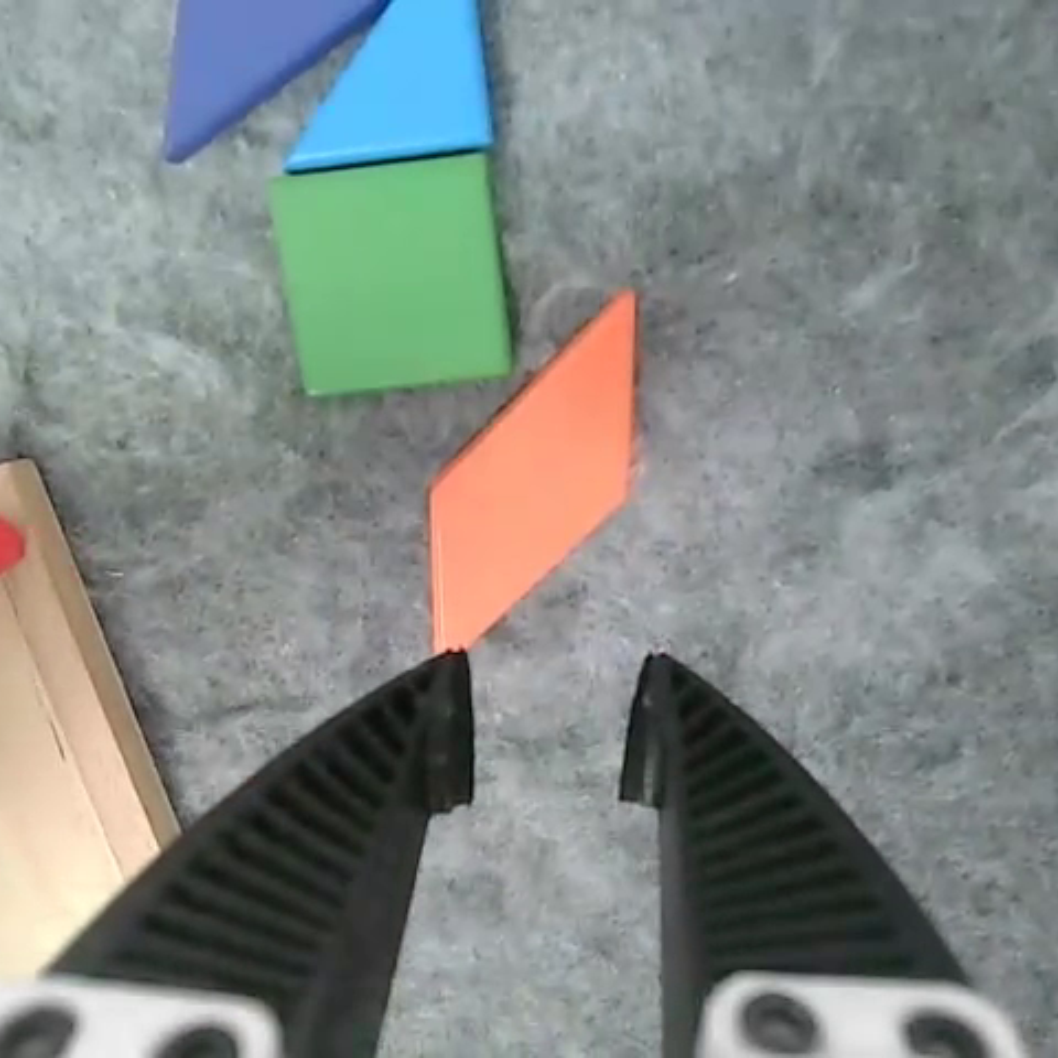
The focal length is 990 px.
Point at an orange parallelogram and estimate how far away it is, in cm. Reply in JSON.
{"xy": [536, 470], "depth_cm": 17.2}
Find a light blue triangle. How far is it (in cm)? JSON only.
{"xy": [406, 91], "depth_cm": 15.9}
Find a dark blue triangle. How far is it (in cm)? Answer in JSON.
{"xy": [245, 56], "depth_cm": 15.9}
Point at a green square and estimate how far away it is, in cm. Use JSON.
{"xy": [393, 274], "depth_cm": 16.5}
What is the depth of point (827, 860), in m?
0.093
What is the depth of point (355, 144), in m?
0.162
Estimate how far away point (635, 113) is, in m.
0.166
